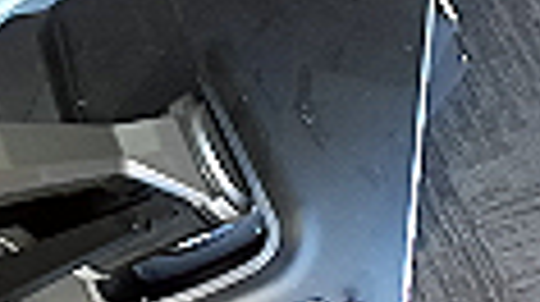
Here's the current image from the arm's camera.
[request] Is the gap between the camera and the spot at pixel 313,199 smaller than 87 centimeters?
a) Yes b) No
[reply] a)
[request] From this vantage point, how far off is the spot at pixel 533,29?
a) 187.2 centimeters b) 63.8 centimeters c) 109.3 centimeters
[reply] b)
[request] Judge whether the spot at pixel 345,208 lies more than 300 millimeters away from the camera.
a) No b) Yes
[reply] b)
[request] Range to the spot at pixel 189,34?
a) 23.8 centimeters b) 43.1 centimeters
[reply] b)
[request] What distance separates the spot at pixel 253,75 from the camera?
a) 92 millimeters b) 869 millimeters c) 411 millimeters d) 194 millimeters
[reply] c)
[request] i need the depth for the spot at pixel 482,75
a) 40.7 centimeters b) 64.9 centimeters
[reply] b)
